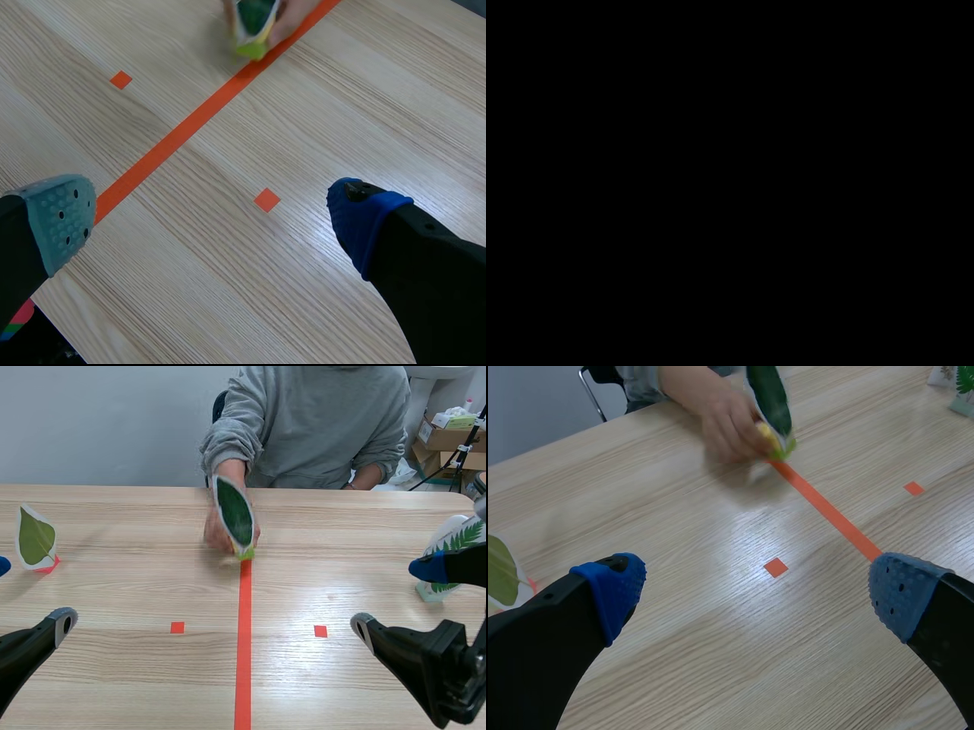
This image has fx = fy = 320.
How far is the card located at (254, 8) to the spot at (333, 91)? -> 12.6 centimetres
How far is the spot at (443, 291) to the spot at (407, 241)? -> 1.5 centimetres
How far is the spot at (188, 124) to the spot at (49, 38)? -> 21.2 centimetres
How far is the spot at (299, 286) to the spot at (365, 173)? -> 13.7 centimetres
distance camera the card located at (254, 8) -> 32.4 centimetres
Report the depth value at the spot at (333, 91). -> 37.0 centimetres
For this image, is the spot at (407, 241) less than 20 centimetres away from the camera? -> yes
